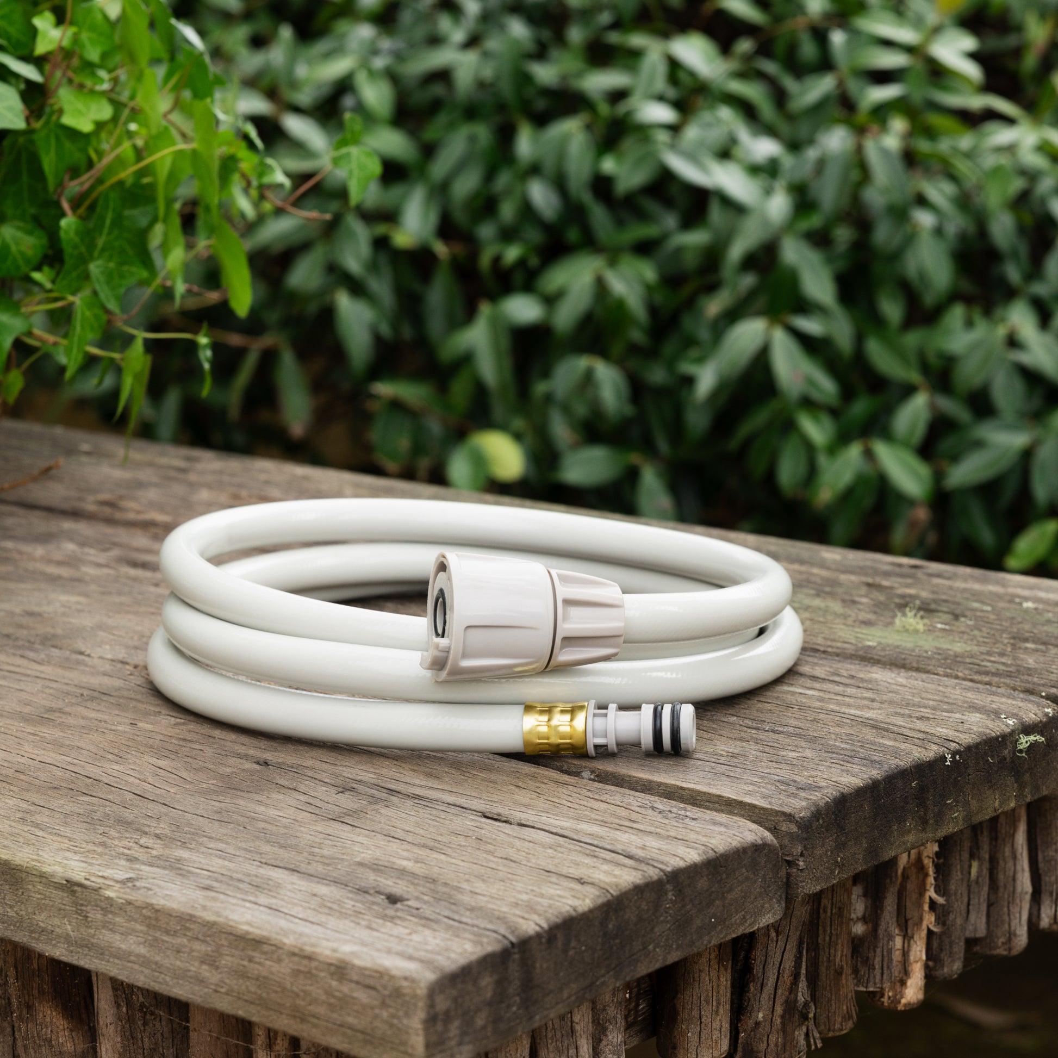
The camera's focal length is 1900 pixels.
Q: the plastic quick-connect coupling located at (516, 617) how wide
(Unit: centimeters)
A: 4.1 centimetres
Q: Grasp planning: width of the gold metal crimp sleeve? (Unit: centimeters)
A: 1.9 centimetres
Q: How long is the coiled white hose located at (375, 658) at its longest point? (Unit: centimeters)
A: 24.4 centimetres
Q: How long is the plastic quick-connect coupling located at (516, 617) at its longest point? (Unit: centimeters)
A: 7.0 centimetres
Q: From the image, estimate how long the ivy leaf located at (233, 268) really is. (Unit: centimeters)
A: 4.9 centimetres
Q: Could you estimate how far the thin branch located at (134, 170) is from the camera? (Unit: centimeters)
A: 86.9 centimetres
